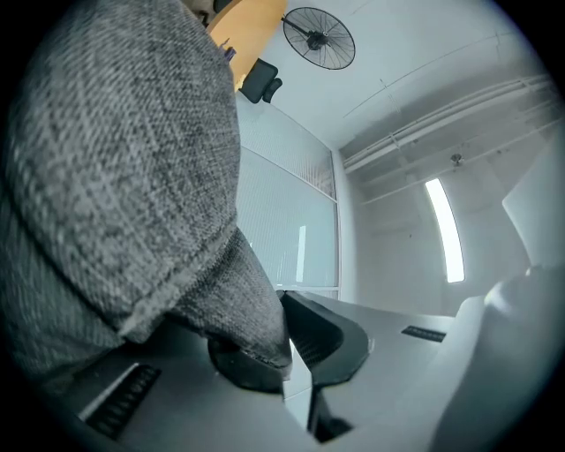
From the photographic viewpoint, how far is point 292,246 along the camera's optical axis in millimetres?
1131

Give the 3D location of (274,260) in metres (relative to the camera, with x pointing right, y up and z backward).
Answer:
(-0.065, -0.283, -1.003)

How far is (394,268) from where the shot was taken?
1.66 meters

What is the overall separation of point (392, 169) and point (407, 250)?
1368 millimetres

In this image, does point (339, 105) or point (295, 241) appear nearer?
point (295, 241)

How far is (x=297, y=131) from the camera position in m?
1.59

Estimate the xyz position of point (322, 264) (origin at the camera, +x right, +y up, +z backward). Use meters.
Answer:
(0.400, -0.412, -1.302)

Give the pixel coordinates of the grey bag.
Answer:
(116, 177)

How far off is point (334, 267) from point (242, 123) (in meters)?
1.79

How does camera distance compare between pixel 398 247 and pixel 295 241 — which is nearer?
pixel 295 241

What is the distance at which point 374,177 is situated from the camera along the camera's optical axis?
6.832ft

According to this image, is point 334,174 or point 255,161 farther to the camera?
point 334,174

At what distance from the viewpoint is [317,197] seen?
4.849 feet

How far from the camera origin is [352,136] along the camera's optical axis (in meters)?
1.88

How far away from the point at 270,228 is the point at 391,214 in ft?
6.90

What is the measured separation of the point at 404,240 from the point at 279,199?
2.01 m

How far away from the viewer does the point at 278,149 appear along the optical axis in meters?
1.29

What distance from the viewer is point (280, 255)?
3.419ft
